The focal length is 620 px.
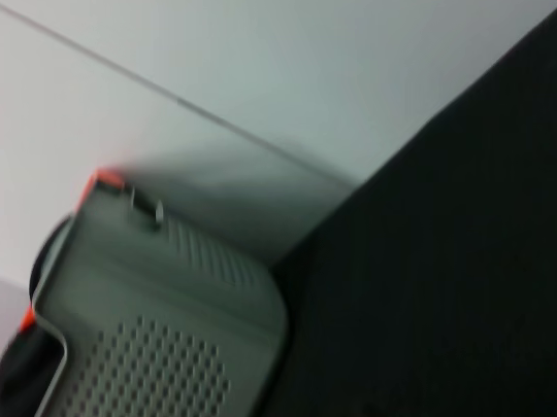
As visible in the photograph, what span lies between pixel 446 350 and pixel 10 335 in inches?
26.18

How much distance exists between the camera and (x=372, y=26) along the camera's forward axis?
494 mm

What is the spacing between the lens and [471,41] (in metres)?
0.490

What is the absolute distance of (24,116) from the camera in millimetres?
622

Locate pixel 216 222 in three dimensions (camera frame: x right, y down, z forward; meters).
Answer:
(-0.069, 0.016, 0.688)

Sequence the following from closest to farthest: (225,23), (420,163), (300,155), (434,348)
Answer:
(434,348) → (420,163) → (225,23) → (300,155)

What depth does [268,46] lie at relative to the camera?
0.522 meters

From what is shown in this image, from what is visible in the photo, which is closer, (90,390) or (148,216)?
(90,390)

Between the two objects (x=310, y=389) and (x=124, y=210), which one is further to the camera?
(x=124, y=210)

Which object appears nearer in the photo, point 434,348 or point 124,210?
point 434,348

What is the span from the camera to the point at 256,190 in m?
0.645

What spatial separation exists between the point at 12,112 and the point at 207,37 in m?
0.230

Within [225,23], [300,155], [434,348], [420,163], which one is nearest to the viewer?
[434,348]

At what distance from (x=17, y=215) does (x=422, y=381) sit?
56.4cm

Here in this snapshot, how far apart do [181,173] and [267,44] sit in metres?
0.184

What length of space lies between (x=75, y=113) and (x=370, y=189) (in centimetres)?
30.1

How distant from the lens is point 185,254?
1.691ft

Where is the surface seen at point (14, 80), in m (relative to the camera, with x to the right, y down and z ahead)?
(-0.248, -0.121, 0.592)

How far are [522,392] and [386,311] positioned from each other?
0.449ft

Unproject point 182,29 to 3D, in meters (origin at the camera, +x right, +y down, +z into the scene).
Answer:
(-0.081, -0.151, 0.524)

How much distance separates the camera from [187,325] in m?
0.480

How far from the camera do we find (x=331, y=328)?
0.456m

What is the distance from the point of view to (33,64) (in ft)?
1.884
